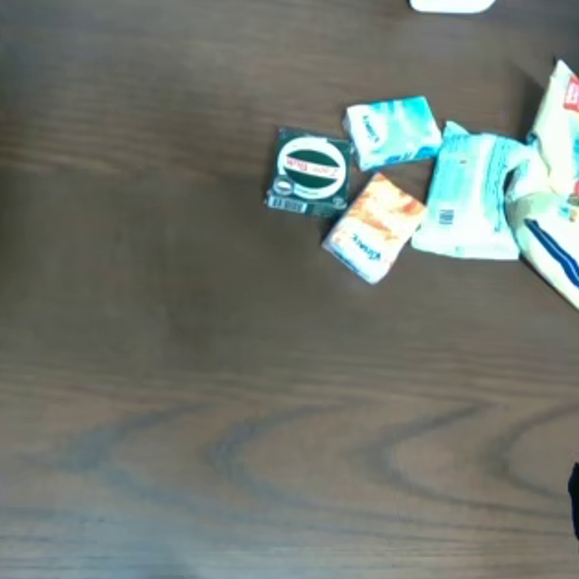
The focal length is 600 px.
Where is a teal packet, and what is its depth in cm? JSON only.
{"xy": [394, 133], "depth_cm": 49.5}
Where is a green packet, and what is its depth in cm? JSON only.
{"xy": [307, 188], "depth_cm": 47.4}
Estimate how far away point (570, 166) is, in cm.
48.7
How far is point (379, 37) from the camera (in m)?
0.56
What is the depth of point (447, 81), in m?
0.56
